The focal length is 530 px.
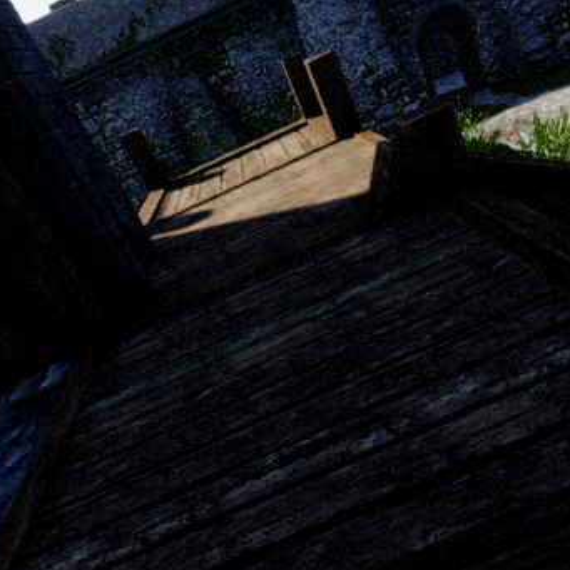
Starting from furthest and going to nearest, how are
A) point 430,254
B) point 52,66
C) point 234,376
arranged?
1. point 52,66
2. point 430,254
3. point 234,376

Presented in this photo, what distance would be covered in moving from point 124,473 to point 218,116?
2505 cm

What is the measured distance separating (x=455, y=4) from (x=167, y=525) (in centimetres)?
2564

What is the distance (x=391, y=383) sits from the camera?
2.19 m

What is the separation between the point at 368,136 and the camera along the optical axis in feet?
19.7

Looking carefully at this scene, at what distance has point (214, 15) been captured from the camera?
24645 millimetres

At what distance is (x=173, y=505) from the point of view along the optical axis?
6.94ft

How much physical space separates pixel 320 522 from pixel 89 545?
3.25 ft

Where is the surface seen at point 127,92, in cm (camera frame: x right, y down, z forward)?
(-739, -907, 2587)

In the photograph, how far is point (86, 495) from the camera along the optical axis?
244cm

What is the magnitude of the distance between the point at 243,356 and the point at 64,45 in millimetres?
25975

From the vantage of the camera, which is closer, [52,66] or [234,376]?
[234,376]

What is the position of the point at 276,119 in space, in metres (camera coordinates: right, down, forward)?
(-0.35, -8.24, 26.97)

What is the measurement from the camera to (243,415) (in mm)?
2442

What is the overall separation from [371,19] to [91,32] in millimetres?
12384

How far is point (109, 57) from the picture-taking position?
24.7 m

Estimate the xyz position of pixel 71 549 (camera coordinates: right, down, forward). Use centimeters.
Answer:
(-85, 106, 215)

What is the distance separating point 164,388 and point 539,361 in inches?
76.0

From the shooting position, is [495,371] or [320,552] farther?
[495,371]

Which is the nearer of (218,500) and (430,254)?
(218,500)

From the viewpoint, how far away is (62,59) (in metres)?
24.6

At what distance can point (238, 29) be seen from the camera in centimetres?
2511

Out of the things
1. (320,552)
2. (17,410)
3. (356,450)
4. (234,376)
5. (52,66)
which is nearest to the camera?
(320,552)
